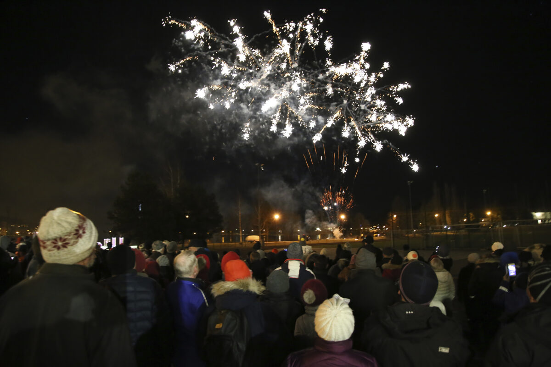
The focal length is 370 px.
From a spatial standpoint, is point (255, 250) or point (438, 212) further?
point (438, 212)

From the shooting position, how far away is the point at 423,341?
275 centimetres

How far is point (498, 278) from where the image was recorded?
6.98 m

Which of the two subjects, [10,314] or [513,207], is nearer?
[10,314]

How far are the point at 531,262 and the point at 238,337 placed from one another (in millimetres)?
7008

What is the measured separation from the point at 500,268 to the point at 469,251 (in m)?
19.0

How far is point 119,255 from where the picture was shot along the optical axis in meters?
3.90

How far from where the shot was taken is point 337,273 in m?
7.80

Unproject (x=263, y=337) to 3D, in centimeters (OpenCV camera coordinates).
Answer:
(-12, 161, 384)

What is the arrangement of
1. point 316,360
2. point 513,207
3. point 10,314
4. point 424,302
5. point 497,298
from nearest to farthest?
point 10,314
point 316,360
point 424,302
point 497,298
point 513,207

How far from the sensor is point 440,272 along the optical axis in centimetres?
592

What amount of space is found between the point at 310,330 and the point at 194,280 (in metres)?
1.42

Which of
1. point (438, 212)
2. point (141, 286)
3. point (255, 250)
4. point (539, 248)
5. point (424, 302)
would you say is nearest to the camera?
point (424, 302)

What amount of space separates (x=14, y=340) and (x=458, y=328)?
291cm

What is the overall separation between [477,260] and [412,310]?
6.08 meters

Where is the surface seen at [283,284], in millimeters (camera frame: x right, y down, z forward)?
(104, 1238, 4504)

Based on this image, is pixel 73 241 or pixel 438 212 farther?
pixel 438 212

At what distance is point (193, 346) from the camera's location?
393 cm

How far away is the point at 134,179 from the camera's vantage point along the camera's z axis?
124 feet

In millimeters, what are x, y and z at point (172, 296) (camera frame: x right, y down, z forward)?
(-1169, 1278, 4176)

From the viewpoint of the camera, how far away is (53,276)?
197 cm

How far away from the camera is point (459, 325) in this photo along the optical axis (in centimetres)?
286

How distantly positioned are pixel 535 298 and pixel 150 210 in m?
36.8
